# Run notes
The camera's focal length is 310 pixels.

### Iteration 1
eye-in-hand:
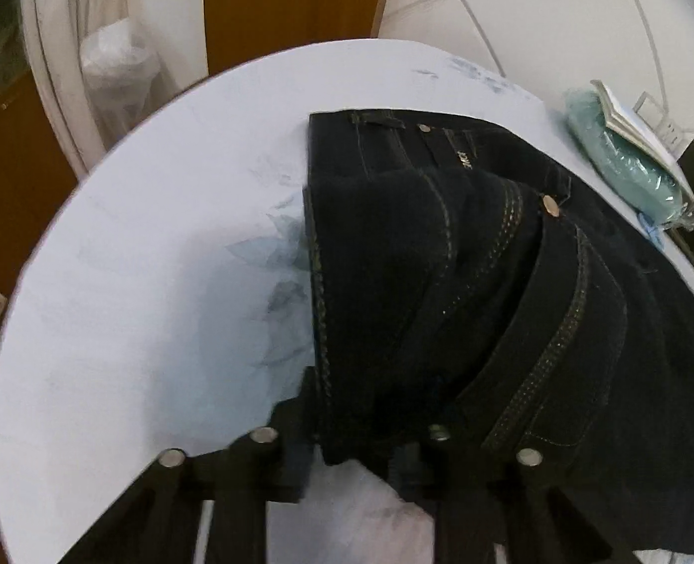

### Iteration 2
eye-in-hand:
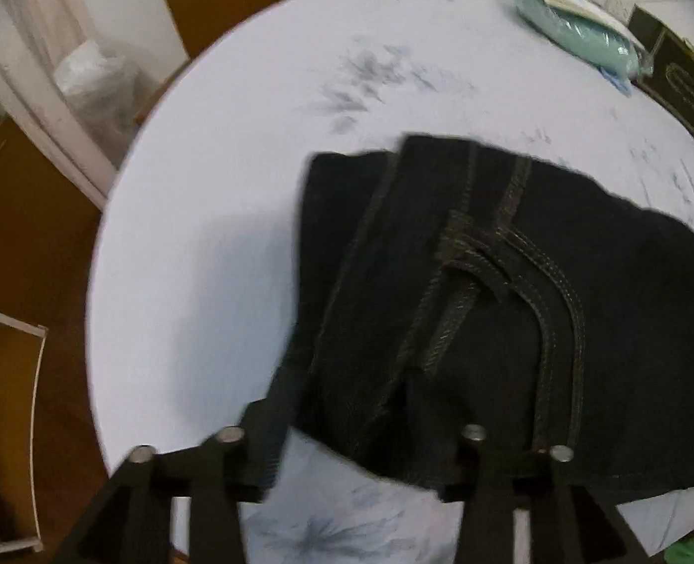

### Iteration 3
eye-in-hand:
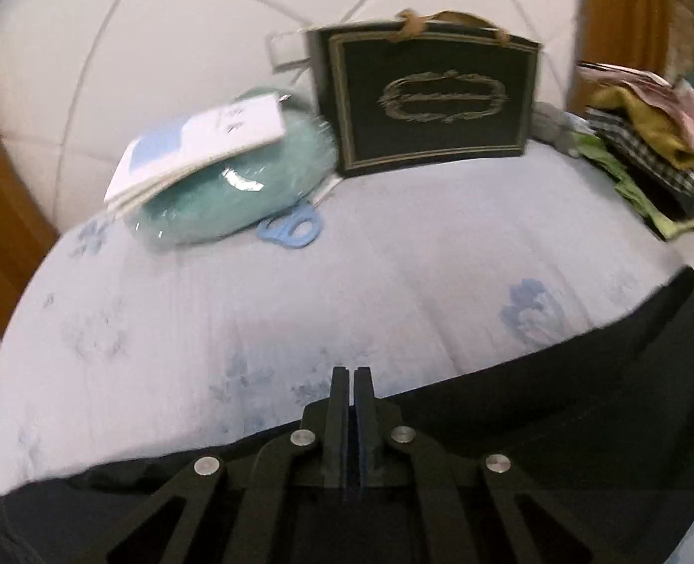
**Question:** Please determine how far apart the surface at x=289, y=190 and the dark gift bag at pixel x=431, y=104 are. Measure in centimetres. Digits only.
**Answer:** 19.1

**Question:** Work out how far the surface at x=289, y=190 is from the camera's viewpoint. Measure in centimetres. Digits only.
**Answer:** 28.6

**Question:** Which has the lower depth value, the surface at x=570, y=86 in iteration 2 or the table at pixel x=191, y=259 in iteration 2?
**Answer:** table at pixel x=191, y=259 in iteration 2

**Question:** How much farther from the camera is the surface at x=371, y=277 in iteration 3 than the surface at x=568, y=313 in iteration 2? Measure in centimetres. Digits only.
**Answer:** 12.4

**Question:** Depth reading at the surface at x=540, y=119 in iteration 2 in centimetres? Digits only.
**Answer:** 22.3

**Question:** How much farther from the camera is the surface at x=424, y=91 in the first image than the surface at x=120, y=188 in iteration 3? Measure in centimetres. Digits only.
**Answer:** 9.7

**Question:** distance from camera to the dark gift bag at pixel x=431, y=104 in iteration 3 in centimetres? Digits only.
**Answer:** 30.1

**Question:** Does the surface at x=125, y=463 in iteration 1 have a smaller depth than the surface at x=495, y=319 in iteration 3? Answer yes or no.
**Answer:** yes

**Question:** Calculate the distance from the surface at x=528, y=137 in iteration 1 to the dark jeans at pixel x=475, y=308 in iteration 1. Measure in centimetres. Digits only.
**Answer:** 32.9

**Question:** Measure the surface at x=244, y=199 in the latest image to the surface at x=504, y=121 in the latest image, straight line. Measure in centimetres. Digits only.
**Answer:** 33.9

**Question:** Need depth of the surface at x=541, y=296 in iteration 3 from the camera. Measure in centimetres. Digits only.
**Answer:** 22.5

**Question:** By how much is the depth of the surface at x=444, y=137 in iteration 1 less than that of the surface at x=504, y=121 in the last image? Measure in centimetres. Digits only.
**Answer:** 9.6

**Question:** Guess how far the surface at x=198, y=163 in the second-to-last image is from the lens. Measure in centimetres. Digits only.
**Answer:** 20.8

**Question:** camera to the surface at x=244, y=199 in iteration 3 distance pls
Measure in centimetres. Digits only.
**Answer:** 26.6

